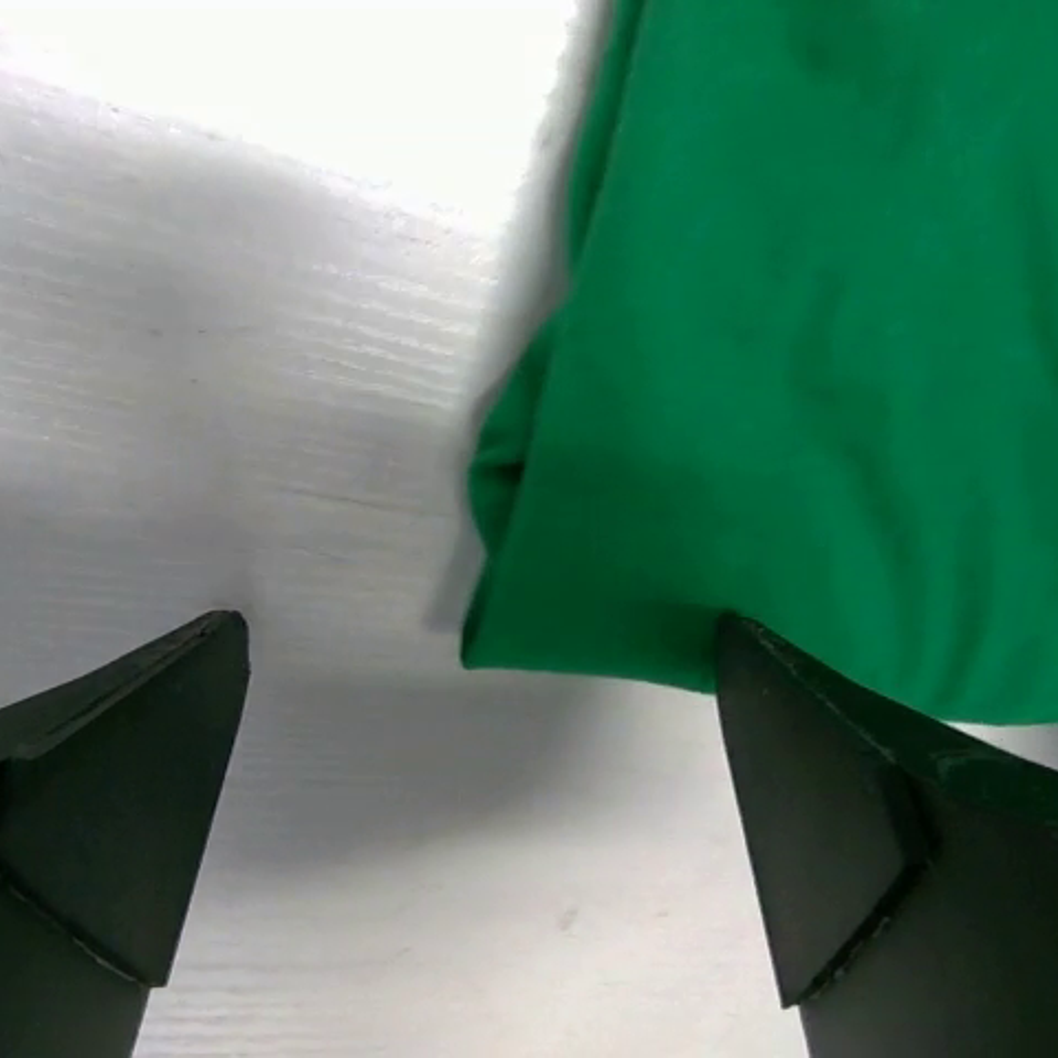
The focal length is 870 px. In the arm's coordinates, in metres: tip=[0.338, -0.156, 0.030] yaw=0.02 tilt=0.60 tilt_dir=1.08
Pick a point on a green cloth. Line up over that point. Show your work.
Green cloth: at (873, 386)
Going straight down, the gripper lands at: (455, 599)
Offset right in the picture ≈ 0.083 m
Offset up in the picture ≈ 0.035 m
Picture right, in the arm's axes = (cos(yaw), sin(yaw)) = (cos(0.02), sin(0.02)) = (1.000, 0.020)
Picture up, in the arm's axes = (-sin(yaw), cos(yaw)) = (-0.020, 1.000)
Move = offset right * picture right + offset up * picture up = 0.083 * (1.000, 0.020) + 0.035 * (-0.020, 1.000) = (0.082, 0.037) m
New position = tip + move = (0.338, -0.156) + (0.082, 0.037) = (0.420, -0.119) m
Length of the move = sqrt(0.082^2 + 0.037^2) = 0.090 m
Lined up already (within 0.02 m)? 0.090 >= 0.02, so no
